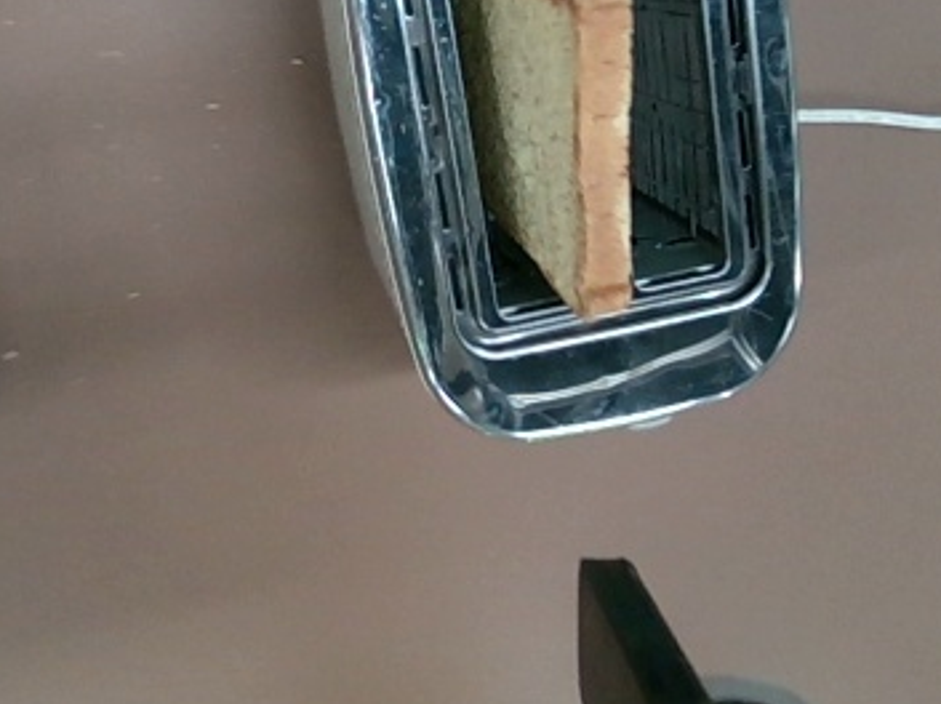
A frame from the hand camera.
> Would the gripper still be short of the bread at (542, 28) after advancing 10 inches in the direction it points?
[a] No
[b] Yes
a
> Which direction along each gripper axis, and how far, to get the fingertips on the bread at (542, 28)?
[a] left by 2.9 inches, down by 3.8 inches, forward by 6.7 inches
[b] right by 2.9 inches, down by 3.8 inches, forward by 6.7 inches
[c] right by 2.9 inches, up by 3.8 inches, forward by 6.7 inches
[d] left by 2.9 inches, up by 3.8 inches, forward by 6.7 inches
c
